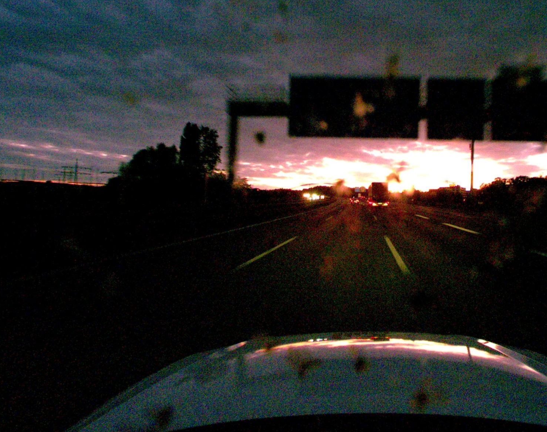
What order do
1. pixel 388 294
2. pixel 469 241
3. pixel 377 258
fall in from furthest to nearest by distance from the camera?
1. pixel 469 241
2. pixel 377 258
3. pixel 388 294

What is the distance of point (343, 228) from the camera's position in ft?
60.3

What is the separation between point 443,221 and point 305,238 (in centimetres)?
1152

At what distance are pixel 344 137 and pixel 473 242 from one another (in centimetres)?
1460

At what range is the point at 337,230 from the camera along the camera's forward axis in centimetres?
1759

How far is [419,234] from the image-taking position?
1385 centimetres

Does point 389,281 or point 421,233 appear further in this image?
point 421,233

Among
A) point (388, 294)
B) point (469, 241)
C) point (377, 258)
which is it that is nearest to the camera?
point (388, 294)

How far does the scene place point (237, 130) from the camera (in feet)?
88.8

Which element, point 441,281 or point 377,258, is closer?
point 441,281

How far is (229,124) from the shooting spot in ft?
86.9

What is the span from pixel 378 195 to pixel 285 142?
3098 cm

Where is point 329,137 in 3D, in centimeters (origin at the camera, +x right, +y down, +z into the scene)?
(374, -530, 2416)

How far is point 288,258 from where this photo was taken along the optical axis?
9.66 metres

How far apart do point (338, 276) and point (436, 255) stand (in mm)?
3538

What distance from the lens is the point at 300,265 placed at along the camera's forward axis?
332 inches

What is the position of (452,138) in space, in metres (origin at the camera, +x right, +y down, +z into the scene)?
(11.75, -5.06, 21.85)

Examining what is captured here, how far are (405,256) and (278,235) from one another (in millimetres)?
7625

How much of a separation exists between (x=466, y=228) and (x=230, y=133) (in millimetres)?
17466

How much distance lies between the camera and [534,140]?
66.8ft

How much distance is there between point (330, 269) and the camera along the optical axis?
305 inches

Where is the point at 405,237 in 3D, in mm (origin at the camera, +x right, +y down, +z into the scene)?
(4971, 846, 13088)

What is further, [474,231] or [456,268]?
[474,231]
